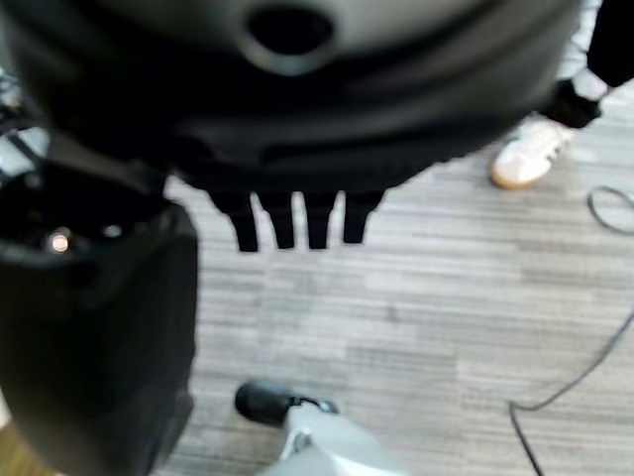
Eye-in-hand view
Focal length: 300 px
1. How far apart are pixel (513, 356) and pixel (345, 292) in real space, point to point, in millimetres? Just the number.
318
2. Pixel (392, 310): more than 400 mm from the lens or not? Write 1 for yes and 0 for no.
1
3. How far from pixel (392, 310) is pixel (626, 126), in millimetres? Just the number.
769
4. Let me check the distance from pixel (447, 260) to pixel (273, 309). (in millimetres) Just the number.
361
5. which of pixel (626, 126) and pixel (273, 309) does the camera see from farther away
pixel (626, 126)
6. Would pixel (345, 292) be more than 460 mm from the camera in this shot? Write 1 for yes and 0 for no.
1
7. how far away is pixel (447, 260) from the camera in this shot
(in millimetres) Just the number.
602
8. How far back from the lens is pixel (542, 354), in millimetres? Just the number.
529
